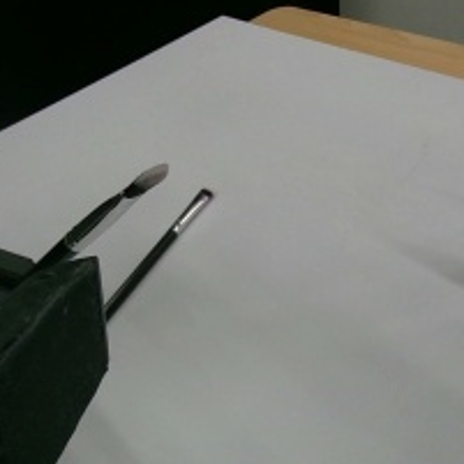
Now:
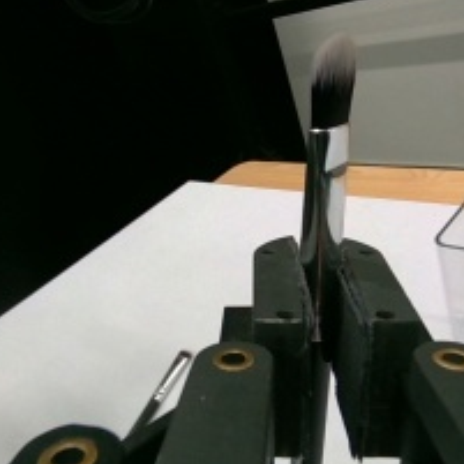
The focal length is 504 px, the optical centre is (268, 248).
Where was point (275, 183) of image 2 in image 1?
[316, 35]
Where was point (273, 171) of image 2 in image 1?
[314, 22]
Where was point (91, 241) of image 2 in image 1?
[98, 68]
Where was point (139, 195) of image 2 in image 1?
[154, 27]
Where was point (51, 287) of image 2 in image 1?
[67, 103]
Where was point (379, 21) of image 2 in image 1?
out of view
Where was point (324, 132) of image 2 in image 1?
moved
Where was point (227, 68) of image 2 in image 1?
out of view
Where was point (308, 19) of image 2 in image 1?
out of view
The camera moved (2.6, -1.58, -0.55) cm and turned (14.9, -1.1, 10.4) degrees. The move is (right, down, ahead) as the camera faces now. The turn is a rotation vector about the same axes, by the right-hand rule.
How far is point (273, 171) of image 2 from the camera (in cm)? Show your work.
In image 1: (314, 22)
Lens distortion: small
With the camera's turn undone = (314, 22) rotated by (-14.9, 1.1, -10.4) degrees = (293, 160)
Disparity in x = 293 - 273 = 20 px
Pixels from centre = 293 - 268 = 25 px
Depth = (focal length · move right - pixels from centre · move ahead) / disparity = (504 · 2.6 - 25 · (-0.55)) / 20 = (1310.4 - (-13.75)) / 20 = 1324.15 / 20 = 66.2 cm
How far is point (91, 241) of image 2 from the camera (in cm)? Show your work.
In image 1: (98, 68)
Lens distortion: small
With the camera's turn undone = (98, 68) rotated by (-14.9, 1.1, -10.4) degrees = (100, 236)
Disparity in x = 100 - 91 = 9 px, too small to triangulate
Estimated depth ≈ 142.8 cm
